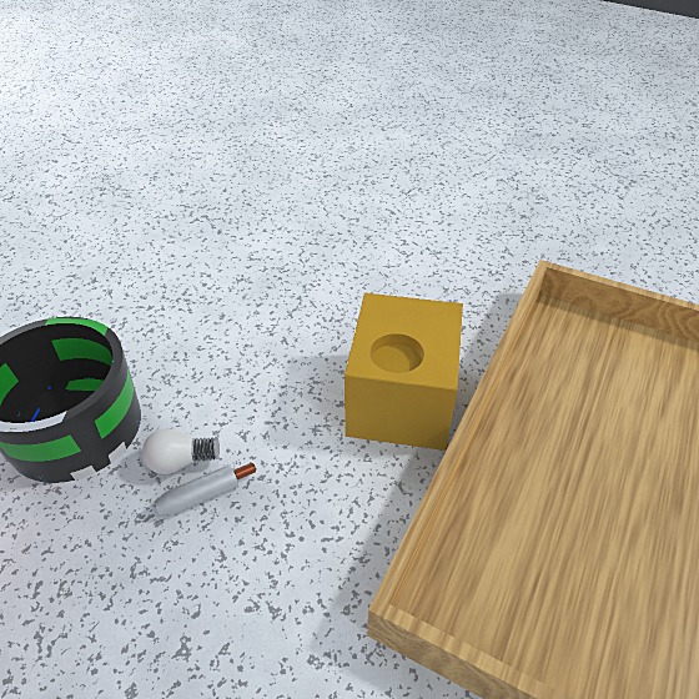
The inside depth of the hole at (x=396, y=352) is 0.008 m.
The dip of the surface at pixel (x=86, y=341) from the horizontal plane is 87 degrees.
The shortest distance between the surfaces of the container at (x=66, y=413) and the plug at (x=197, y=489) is 0.040 m.
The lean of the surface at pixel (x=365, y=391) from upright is 0 degrees.
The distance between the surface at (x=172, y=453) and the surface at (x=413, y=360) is 0.129 m.
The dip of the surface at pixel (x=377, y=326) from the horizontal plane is 0 degrees.
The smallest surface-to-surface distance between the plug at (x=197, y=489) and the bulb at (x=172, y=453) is 0.005 m.
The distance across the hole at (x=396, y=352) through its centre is 0.027 m.
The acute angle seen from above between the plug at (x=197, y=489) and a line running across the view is 28 degrees.
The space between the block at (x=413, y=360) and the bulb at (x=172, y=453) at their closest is 0.066 m.
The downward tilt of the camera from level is 46 degrees.
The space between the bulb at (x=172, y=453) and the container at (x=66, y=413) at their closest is 0.015 m.
